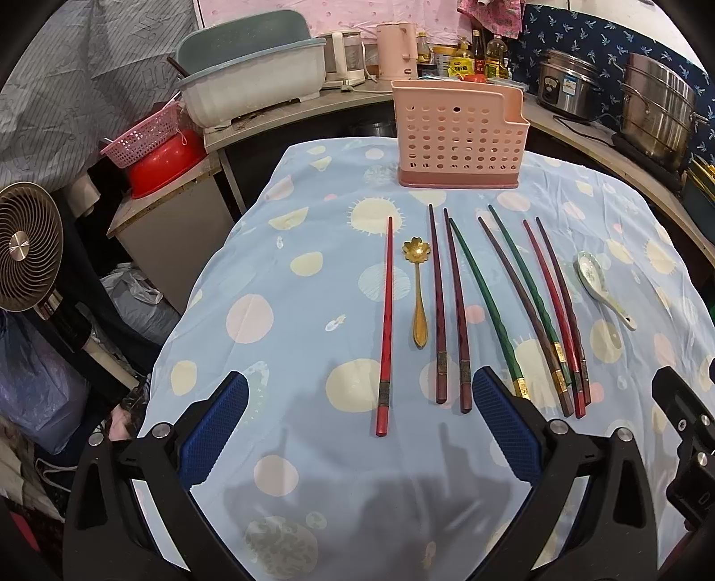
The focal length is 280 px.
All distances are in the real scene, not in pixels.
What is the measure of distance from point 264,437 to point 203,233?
2.171 feet

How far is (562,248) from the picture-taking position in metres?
0.26

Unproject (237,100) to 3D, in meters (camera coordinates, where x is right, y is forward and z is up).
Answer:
(-0.304, 0.521, 0.476)

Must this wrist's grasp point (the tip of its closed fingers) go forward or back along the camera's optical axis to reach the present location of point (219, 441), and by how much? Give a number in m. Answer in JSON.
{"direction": "back", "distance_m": 0.050}

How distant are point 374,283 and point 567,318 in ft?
0.64

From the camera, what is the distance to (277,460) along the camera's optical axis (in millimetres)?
158

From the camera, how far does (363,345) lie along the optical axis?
217 mm

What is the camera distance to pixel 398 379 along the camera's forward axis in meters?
0.20

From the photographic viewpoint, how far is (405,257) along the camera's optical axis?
10.77 inches

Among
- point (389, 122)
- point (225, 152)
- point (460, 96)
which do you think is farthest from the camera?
point (389, 122)

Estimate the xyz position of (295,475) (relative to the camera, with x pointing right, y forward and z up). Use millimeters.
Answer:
(-42, 151, -124)

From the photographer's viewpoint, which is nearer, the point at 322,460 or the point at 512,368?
the point at 322,460

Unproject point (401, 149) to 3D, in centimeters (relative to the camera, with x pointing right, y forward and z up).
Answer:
(5.8, 33.2, 19.0)

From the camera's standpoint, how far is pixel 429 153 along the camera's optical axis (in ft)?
1.07

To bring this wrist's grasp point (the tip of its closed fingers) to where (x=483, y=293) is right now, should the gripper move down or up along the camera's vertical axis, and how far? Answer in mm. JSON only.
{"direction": "up", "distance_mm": 32}

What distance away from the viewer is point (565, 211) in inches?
11.87

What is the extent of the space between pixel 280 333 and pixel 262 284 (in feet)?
0.21

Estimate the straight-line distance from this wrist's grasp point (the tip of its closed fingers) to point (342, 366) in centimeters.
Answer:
8.1

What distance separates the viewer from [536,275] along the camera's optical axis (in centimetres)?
24.2

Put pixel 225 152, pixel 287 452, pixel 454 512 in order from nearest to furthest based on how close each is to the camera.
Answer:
pixel 454 512 < pixel 287 452 < pixel 225 152

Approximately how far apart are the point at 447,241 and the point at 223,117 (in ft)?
2.11

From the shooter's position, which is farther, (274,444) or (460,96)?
(460,96)

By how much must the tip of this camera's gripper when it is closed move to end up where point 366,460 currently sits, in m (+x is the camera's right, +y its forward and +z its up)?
(0.006, 0.027, -0.078)

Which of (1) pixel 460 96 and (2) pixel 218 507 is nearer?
(2) pixel 218 507

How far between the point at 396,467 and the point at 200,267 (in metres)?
0.78

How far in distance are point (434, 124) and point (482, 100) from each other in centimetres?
7.2

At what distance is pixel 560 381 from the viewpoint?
16.7 centimetres
